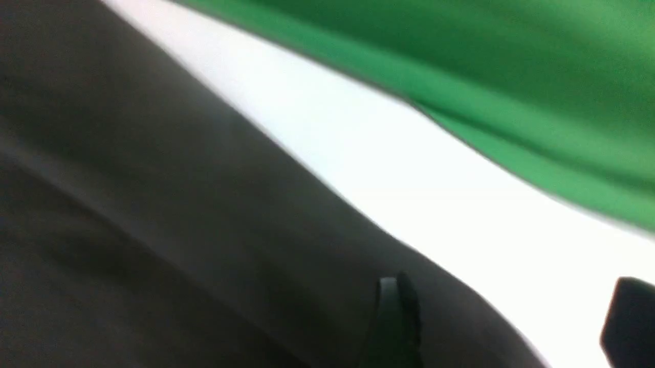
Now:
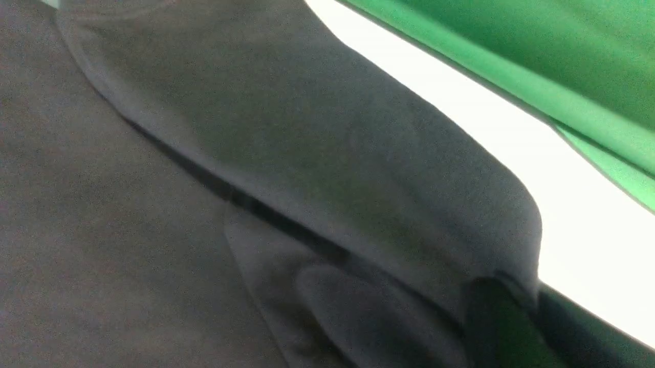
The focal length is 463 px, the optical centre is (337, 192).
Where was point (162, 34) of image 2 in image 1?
out of view
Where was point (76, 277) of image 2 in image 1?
out of view
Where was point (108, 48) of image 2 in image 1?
out of view
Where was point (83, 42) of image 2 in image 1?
out of view
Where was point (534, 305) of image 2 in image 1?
on the gripper
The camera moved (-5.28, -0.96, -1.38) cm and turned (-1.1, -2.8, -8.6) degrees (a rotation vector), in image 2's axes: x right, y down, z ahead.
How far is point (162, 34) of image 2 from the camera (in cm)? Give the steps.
Match in image 1: out of view, so can't triangulate
Estimated depth ≈ 23.5 cm
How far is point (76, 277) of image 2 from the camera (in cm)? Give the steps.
Match in image 1: out of view, so can't triangulate
Estimated depth ≈ 20.8 cm
